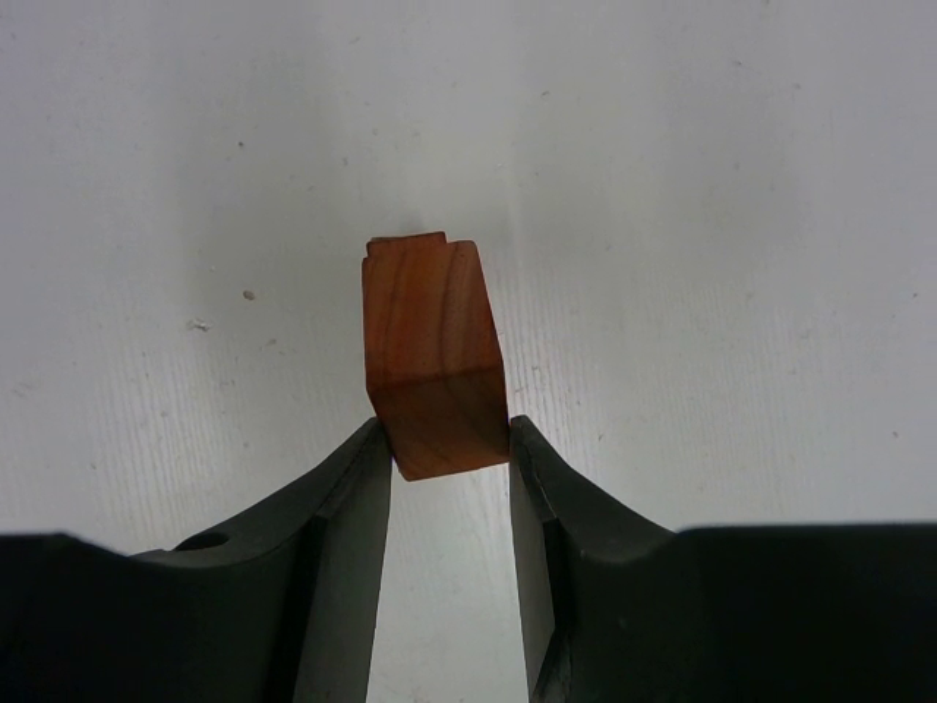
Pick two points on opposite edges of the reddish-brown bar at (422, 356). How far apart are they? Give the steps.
True size ≈ 3.1 cm
Edge pixels: (367, 362), (498, 348)
Size in pixels = sqrt((498 - 367)^2 + (362 - 348)^2) = 132 px
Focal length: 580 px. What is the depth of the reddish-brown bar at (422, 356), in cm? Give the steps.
Distance = focal length * true size / size in pixels = 580 * 3.1 / 132 = 13.6 cm
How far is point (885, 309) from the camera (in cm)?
31.0
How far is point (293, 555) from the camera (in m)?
0.070
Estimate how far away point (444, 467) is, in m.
0.154
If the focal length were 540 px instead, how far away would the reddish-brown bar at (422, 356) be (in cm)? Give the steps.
Distance = focal length * true size / size in pixels = 540 * 3.1 / 132 = 12.7 cm
